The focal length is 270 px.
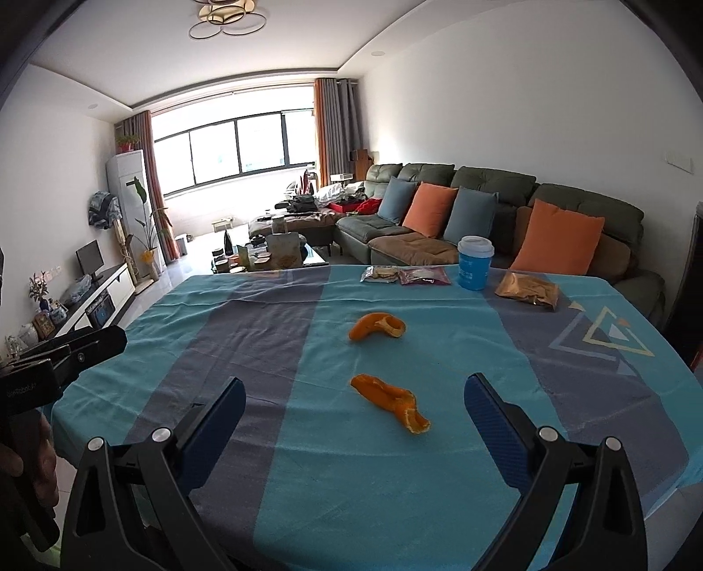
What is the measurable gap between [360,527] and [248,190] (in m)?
5.409

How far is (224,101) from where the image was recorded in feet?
9.834

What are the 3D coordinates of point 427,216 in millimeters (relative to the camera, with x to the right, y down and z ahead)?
(529, -632, 1819)

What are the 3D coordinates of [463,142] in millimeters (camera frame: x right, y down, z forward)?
(918, -1352, 1832)

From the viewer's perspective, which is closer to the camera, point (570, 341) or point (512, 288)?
point (570, 341)

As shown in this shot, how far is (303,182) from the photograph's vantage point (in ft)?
12.042

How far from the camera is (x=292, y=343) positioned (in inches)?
12.57

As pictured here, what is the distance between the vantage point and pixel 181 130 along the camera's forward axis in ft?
11.309

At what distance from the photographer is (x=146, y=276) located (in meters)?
2.719

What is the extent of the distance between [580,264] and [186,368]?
1.351m

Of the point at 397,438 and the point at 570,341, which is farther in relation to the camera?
the point at 570,341

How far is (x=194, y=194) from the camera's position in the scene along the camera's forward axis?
4164 mm

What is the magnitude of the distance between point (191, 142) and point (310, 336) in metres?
5.493

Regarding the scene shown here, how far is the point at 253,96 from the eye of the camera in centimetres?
315.0

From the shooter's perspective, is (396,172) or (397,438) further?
(396,172)

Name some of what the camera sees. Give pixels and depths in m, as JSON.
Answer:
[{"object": "blue cup", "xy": [473, 268], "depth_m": 0.389}, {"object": "brown bag", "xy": [527, 290], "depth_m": 0.365}]

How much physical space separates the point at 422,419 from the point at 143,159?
4.100m

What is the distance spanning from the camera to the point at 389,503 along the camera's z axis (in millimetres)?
147
